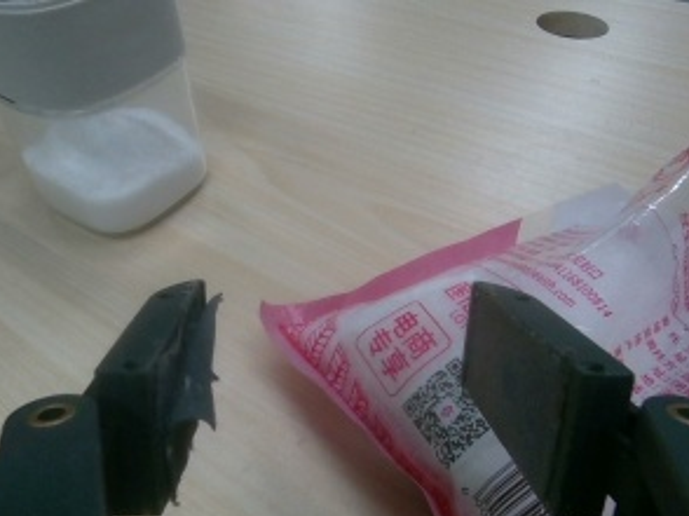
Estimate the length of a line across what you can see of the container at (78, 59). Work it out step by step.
Actual size ≈ 7.8 cm
Opposite edges: (5, 121), (189, 87)
Size in the image = sqrt((189 - 5)^2 + (121 - 87)^2) = 187 px
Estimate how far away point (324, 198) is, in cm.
25.7
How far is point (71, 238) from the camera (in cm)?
24.7
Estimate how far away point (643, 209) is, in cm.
15.7
